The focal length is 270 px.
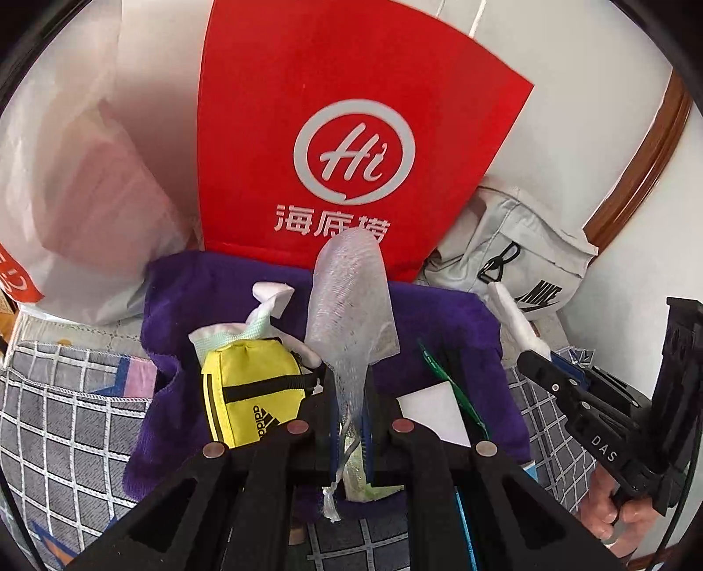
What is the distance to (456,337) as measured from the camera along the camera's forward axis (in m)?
0.30

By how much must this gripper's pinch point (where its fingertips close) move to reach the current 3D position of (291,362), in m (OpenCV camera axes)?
(-0.039, 0.005, 0.055)

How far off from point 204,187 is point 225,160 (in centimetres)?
3.1

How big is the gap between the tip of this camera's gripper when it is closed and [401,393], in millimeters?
137

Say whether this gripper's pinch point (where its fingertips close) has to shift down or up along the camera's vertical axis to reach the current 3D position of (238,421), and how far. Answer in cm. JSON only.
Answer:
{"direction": "down", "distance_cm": 4.1}

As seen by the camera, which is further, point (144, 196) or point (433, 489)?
point (144, 196)

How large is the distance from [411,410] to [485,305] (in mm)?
188

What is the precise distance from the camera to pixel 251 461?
66 mm

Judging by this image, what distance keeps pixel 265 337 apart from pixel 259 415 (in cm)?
5.6

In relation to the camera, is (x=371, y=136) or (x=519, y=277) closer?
(x=371, y=136)

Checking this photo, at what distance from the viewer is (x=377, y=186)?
191 millimetres

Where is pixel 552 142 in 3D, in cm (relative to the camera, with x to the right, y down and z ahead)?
(32.1, -25.5, 27.3)

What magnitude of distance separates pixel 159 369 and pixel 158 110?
0.842ft

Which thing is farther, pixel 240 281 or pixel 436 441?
pixel 240 281

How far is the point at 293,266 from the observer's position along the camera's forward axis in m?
0.25

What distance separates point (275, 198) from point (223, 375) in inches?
5.24

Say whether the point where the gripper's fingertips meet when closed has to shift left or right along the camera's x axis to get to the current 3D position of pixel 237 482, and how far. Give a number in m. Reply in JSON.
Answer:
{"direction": "left", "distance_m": 0.032}

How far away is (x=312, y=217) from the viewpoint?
21.0 centimetres

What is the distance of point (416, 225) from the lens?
229mm

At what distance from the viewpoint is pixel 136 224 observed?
0.15m

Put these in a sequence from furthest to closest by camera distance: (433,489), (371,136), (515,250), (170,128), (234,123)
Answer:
(515,250), (170,128), (371,136), (234,123), (433,489)

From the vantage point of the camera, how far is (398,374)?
10.16 inches

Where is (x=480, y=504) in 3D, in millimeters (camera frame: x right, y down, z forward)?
(33, 49, 47)

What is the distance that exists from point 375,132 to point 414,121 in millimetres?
29

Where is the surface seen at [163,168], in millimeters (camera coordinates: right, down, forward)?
(-209, -156, 225)

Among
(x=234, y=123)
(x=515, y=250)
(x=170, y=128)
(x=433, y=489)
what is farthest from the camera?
(x=515, y=250)

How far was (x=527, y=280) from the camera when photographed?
0.972 ft
